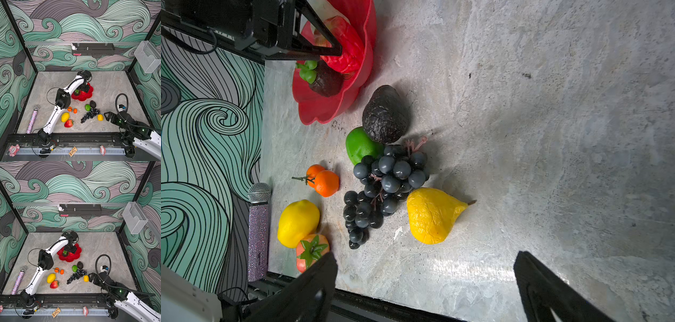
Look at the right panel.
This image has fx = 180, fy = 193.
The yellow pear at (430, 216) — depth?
166 mm.
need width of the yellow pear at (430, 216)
roughly 50 mm
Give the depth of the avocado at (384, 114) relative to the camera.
Depth: 210 mm.
